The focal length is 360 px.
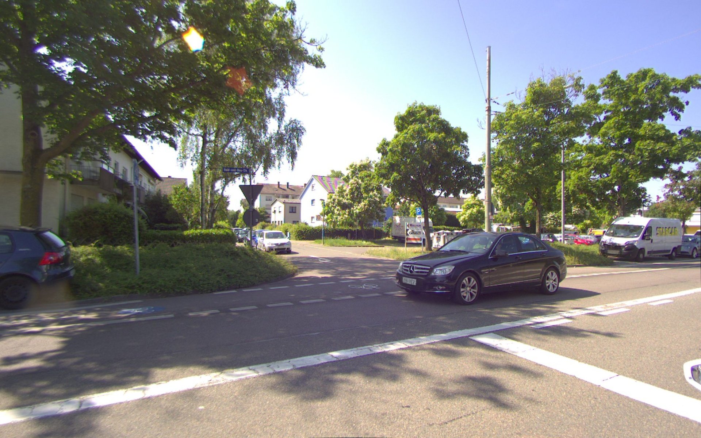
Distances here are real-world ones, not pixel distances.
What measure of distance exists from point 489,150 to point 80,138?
17288 millimetres

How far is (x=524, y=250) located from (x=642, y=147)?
20.5m

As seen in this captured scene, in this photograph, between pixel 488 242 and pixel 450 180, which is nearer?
pixel 488 242

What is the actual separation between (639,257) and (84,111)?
26.7m

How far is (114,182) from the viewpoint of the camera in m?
19.0

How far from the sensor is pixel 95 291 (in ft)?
25.3

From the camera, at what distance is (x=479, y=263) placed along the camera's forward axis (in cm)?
743

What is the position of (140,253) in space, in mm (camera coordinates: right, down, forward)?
(-6060, 858, 10210)

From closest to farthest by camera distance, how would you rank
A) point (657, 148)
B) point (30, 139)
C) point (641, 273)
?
point (30, 139) → point (641, 273) → point (657, 148)

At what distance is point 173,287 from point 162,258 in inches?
67.0

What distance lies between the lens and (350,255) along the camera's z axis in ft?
65.8

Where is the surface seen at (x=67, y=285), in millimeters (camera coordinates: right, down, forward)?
(-6264, 1339, 7885)

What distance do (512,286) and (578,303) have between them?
1.23m

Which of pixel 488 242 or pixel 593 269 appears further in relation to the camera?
pixel 593 269

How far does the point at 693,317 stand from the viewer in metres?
6.20

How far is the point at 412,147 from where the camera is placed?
22868mm

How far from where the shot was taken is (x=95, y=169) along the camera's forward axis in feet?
58.1

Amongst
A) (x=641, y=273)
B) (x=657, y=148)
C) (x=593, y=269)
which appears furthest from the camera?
(x=657, y=148)

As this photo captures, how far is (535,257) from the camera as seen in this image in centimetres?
812

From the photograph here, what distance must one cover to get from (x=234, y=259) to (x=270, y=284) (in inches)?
60.6

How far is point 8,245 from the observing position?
672 centimetres

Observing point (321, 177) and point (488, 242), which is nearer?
point (488, 242)

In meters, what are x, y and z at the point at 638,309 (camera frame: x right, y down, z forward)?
(5.37, 1.58, 6.76)
